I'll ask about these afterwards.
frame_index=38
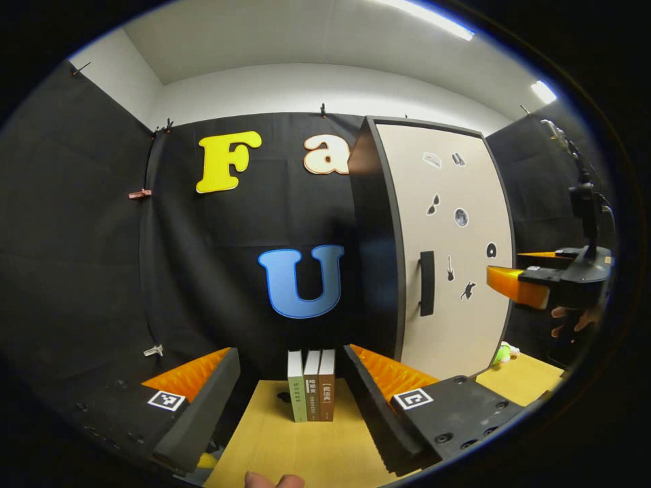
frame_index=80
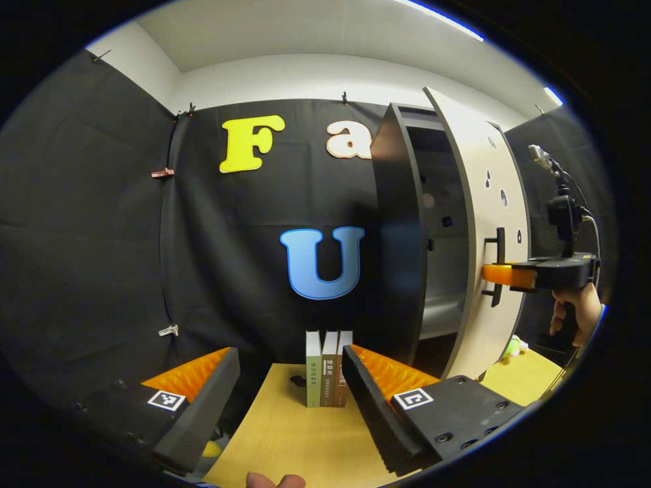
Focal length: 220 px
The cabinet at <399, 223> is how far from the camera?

55.4 centimetres

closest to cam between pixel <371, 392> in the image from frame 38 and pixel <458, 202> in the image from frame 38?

pixel <371, 392> in the image from frame 38

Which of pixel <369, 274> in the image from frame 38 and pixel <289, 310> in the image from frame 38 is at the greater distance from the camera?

pixel <289, 310> in the image from frame 38

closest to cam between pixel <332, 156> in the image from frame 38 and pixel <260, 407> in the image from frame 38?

pixel <260, 407> in the image from frame 38

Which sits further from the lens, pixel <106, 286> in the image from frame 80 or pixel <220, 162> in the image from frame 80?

pixel <220, 162> in the image from frame 80

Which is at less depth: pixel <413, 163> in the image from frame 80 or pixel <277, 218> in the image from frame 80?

pixel <413, 163> in the image from frame 80

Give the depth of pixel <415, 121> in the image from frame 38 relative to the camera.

44.2 centimetres

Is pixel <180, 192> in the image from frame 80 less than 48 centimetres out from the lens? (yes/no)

no

